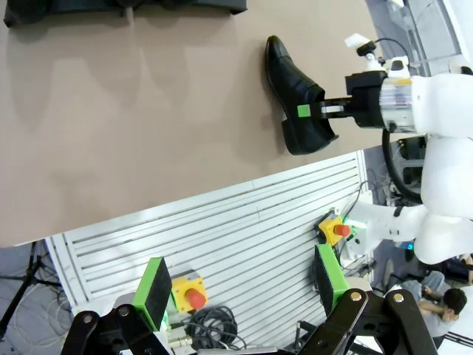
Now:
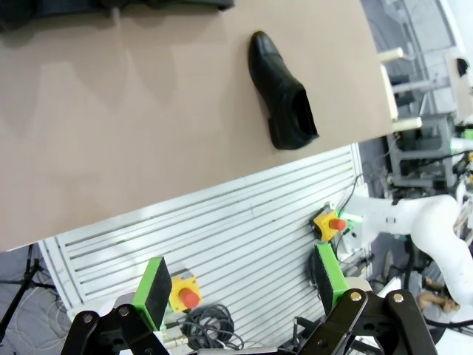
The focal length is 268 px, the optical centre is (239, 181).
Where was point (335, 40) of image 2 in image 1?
[344, 47]
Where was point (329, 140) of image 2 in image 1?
[338, 145]
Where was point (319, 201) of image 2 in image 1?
[324, 206]
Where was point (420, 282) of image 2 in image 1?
[420, 291]
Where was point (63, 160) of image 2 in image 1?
[74, 157]
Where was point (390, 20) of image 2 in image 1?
[396, 27]
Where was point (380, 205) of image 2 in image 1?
[384, 212]
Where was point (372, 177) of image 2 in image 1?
[376, 185]
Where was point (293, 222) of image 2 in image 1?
[298, 227]
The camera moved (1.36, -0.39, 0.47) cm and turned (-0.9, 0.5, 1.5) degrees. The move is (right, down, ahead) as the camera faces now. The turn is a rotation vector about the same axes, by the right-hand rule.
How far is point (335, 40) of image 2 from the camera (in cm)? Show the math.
Same point in image 1: (344, 47)
Lens distortion: too large to triangulate
Estimated depth ≈ 70.1 cm
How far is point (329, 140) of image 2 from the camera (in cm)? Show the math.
Same point in image 1: (338, 145)
Lens distortion: too large to triangulate
Estimated depth ≈ 67.8 cm
